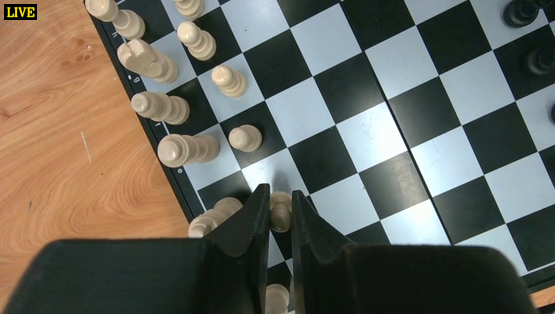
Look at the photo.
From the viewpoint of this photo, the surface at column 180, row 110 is 16.6 centimeters away.
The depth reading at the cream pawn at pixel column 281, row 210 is 13.8 centimeters.
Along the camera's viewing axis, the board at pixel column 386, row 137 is 16.5 centimeters out.
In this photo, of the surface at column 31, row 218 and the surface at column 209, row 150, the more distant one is the surface at column 31, row 218.
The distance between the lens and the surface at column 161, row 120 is 15.2 centimeters.
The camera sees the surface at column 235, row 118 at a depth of 17.2 centimeters.
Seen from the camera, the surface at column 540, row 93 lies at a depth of 15.6 centimeters.
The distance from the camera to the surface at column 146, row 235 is 20.0 centimeters.
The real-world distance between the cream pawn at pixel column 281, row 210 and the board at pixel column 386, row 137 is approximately 7.7 centimeters.
